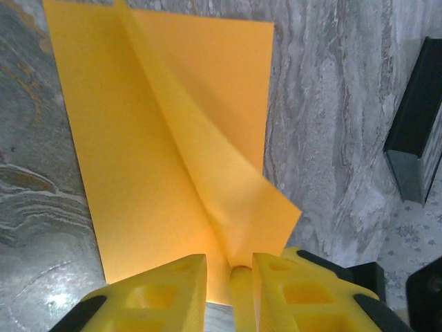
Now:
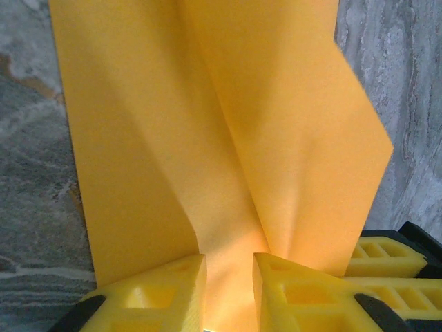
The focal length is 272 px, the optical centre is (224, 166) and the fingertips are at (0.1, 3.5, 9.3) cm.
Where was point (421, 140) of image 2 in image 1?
[357, 152]
